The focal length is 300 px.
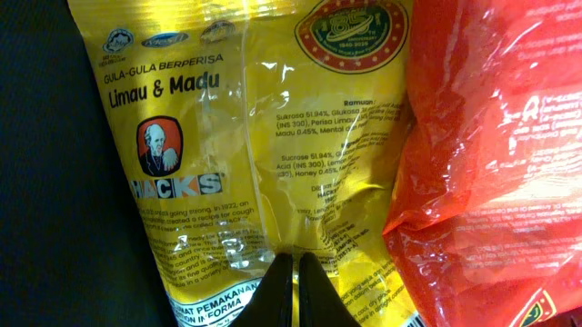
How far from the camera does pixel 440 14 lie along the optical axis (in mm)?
73

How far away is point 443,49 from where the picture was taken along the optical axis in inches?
2.92

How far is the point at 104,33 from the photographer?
0.305 ft

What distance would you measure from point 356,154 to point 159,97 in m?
0.060

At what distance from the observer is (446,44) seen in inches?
2.88

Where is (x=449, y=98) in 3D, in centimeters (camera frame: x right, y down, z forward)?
(4.0, -1.7, 7.5)

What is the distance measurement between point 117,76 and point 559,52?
11.7cm

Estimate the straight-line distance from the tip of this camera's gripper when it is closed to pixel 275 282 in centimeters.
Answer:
2.4

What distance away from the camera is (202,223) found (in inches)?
3.49

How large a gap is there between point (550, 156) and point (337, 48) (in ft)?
0.211

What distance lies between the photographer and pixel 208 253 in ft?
0.298

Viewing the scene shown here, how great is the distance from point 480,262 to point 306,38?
0.270ft

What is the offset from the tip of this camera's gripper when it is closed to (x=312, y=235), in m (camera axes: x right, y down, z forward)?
(0.007, -0.012, -0.007)

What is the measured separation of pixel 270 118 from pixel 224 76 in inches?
0.70

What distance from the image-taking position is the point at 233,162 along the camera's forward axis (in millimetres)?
86

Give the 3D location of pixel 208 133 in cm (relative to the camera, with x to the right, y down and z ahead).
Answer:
(-2.4, -0.9, 8.4)

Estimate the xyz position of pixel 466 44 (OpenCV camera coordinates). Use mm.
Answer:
(42, -29, 71)

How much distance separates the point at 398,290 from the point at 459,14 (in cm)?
8.0

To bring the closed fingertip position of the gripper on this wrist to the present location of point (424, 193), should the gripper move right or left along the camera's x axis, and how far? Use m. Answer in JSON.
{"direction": "right", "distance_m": 0.037}

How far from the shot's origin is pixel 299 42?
0.083m

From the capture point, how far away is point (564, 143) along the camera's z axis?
0.076 meters
